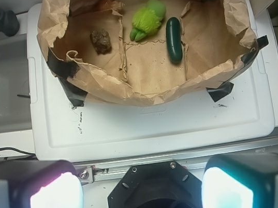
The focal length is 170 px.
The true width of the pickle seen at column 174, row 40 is 24mm.
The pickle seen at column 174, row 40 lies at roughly 275mm from the camera.
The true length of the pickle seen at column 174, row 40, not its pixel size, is 77mm.
